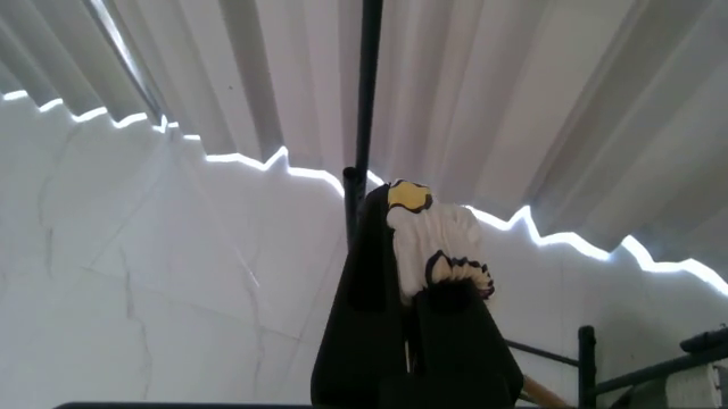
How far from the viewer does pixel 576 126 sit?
100.9 centimetres

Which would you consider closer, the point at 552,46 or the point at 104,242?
the point at 552,46

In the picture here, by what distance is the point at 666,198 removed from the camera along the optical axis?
41.02 inches

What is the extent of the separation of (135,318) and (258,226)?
0.493 m

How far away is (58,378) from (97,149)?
2.925ft

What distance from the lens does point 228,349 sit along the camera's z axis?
1.159 meters

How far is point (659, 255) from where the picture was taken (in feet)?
4.113

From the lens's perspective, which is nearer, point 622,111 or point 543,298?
point 622,111

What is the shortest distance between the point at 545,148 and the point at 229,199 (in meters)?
1.105

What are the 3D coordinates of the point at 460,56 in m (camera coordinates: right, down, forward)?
(0.244, -0.371, 0.912)

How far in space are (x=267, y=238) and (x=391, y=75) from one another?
71.7 centimetres

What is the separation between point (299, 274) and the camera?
128.4cm

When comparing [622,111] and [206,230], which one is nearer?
[622,111]

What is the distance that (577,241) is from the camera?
1.317 m

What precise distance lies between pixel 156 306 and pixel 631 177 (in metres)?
1.521

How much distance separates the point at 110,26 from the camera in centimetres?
119.7

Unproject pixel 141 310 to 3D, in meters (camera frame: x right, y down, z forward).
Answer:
(-0.727, 0.348, 1.216)

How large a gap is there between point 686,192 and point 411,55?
84.3cm

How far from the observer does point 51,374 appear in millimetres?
1111

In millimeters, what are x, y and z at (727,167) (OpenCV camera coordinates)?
(936, -98, 940)

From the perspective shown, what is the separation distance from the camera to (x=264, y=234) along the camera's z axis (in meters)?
1.355
